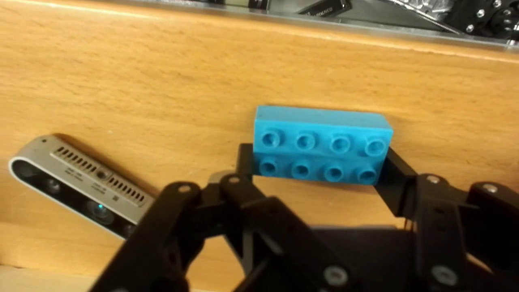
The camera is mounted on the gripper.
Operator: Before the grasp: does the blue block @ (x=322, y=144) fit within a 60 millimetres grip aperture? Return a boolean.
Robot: True
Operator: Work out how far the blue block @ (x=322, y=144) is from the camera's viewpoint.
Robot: 14.8 centimetres or so.
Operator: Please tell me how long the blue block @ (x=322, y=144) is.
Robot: Looks like 6.6 centimetres.
